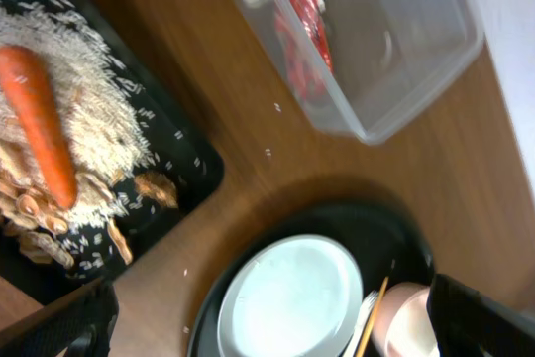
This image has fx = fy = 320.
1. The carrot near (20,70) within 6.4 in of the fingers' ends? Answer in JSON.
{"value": false}
